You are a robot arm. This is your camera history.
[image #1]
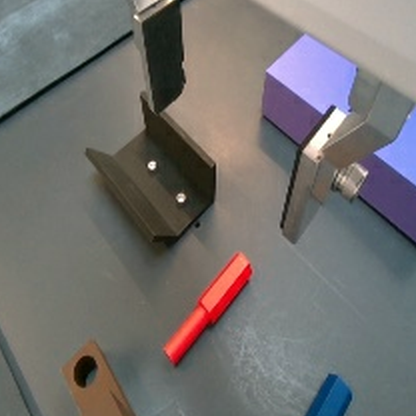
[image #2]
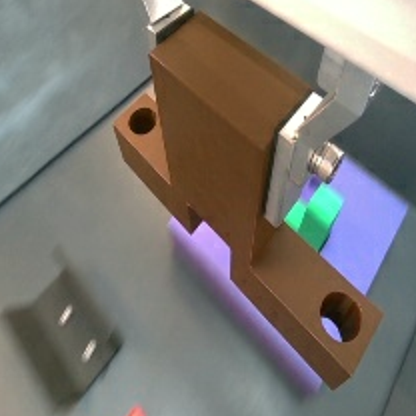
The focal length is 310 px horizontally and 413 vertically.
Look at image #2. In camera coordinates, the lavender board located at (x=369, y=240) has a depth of 40 centimeters.
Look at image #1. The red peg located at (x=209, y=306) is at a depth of 28 centimeters.
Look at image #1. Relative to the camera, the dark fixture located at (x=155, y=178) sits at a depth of 37 centimeters.
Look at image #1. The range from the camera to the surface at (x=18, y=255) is 33 centimeters.
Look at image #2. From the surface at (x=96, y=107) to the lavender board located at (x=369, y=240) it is 46 centimeters.
